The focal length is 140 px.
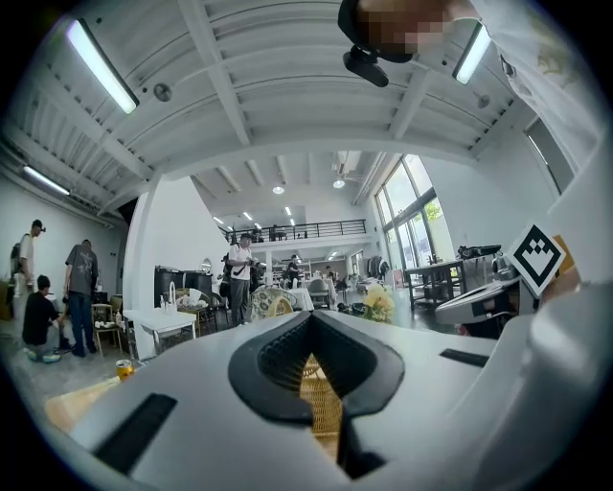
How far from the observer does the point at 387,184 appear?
540.8 cm

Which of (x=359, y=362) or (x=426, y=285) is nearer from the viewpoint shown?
(x=359, y=362)

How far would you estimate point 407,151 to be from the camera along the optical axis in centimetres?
156.8

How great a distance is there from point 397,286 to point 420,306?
2.661 m

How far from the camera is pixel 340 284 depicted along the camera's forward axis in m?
3.910

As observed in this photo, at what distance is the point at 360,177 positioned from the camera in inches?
232.27

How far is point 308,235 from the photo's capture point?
6.253 metres

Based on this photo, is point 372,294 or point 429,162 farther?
point 429,162

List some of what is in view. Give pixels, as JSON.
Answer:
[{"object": "basket weave", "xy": [321, 404]}]

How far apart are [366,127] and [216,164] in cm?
198.6

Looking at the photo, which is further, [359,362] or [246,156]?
[246,156]

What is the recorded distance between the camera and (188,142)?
4.318 ft

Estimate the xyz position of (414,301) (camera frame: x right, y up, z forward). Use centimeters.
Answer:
(202.6, -113.3, 229.3)

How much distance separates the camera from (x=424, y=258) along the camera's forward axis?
3723 mm

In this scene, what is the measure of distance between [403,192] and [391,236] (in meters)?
1.882

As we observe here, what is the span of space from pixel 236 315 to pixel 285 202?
5.334 meters

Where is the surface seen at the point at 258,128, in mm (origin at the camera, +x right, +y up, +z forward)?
(-611, 1378, 1428)

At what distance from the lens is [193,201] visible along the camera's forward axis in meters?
2.898
